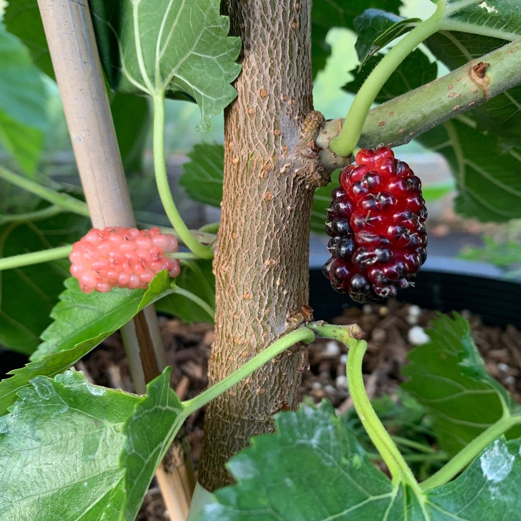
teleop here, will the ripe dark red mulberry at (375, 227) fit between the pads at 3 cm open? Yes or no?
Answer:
yes
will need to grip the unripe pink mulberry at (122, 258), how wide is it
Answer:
1.2 cm
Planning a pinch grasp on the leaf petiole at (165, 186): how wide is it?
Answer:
0.2 cm
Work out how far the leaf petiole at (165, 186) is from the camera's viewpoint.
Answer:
14.3 cm
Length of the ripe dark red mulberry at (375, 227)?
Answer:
2.6 cm
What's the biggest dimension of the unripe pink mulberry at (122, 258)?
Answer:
2.1 cm
